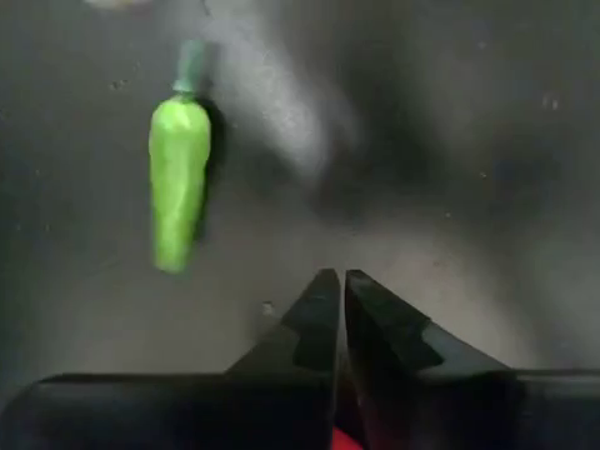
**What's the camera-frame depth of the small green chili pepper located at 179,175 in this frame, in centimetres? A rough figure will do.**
Its depth is about 12 centimetres.

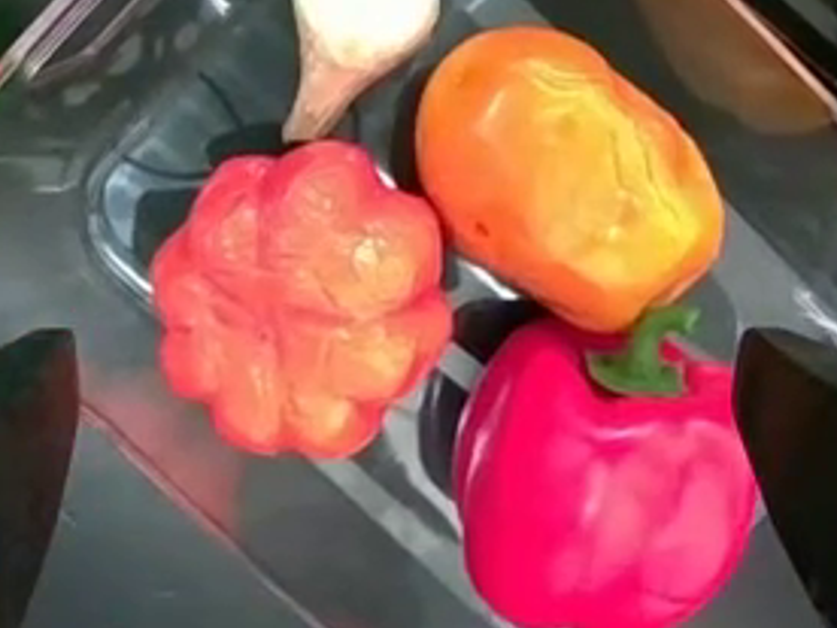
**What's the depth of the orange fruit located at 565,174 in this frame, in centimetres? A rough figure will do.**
Its depth is about 24 centimetres.

